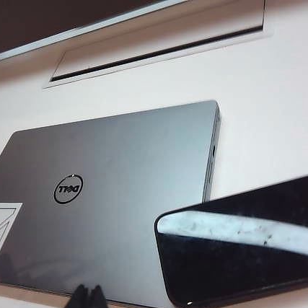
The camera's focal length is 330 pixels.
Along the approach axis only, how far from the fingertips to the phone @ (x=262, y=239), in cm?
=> 12.5 centimetres
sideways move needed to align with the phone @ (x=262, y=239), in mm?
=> 112 millimetres to the right
